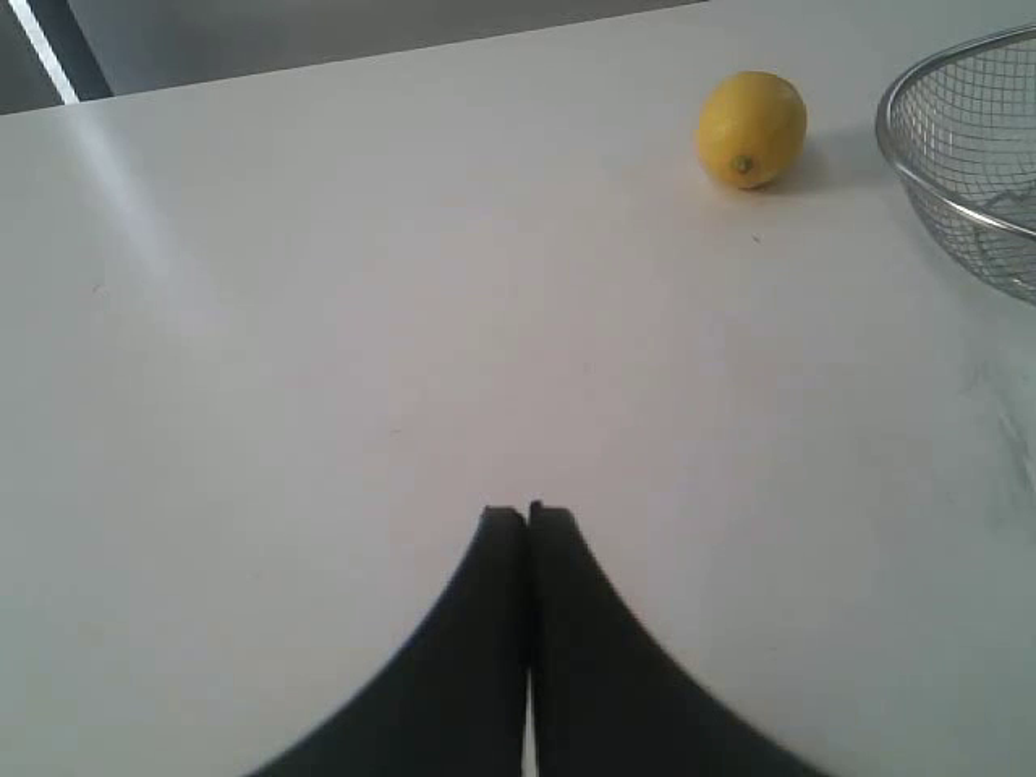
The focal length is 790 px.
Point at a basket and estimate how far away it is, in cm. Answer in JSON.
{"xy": [980, 146], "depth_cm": 40.2}
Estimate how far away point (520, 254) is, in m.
0.420
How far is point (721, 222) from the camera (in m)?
0.418
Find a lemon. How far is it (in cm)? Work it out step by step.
Position in the image: (751, 130)
Edge pixels: (741, 188), (762, 72)
Span in pixels = sqrt((762 - 741)^2 + (188 - 72)^2) = 118 px
Actual span ≈ 6.0 cm
Depth = focal length * actual span / span in pixels = 790 * 6.0 / 118 = 40.2 cm
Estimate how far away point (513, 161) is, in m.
0.503
